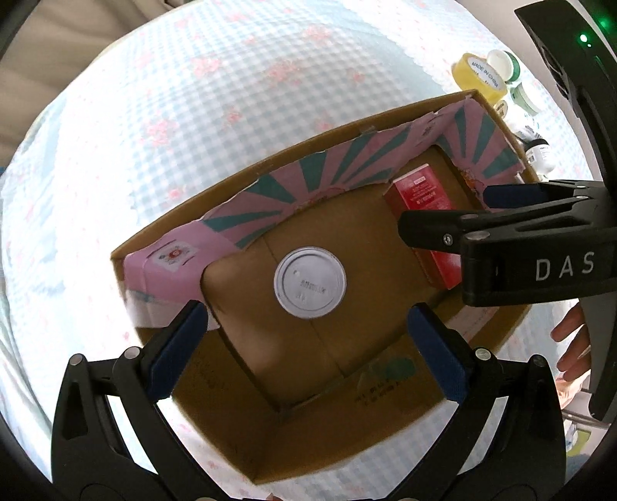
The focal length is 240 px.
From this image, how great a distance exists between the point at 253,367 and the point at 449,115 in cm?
28.3

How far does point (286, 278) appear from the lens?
153mm

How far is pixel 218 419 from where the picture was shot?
0.113m

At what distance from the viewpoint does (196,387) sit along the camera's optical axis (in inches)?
4.63

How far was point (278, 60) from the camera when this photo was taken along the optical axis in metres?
0.236

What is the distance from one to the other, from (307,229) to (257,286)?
0.207 feet

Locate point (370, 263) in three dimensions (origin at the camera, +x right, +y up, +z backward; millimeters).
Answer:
(52, -20, -197)

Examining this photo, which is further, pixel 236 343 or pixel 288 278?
pixel 236 343

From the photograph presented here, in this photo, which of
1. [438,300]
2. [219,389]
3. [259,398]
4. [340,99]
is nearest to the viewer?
[219,389]

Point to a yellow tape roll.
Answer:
(480,75)

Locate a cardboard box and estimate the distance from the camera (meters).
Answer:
[293,158], 0.143 meters

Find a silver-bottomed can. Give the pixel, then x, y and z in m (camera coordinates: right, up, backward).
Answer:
(309, 282), at (0.001, -0.028, -0.154)

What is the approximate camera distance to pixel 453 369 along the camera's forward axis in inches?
2.51

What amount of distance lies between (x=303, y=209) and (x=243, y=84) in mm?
175

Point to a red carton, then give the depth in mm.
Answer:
[422,190], 177 mm

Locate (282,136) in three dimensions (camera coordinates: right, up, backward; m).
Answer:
(-0.025, 0.102, -0.217)

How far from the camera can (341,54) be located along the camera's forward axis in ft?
0.794

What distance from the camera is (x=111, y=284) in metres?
0.185

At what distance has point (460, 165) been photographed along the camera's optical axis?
8.44 inches

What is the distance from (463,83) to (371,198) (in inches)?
10.72

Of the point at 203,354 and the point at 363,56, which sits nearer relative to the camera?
the point at 203,354
